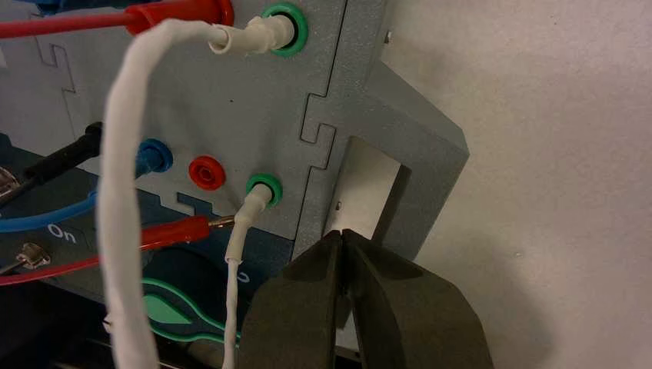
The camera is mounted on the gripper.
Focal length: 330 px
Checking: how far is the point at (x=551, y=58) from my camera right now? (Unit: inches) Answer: about 6.2 in
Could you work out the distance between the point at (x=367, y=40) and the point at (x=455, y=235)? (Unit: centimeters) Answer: about 16.8 cm
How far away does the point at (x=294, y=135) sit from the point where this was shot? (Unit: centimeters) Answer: about 11.1 cm
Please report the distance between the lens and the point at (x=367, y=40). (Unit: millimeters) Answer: about 91 mm
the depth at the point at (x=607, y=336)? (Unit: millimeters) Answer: about 233 mm
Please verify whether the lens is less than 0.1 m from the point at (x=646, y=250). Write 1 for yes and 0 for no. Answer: 0
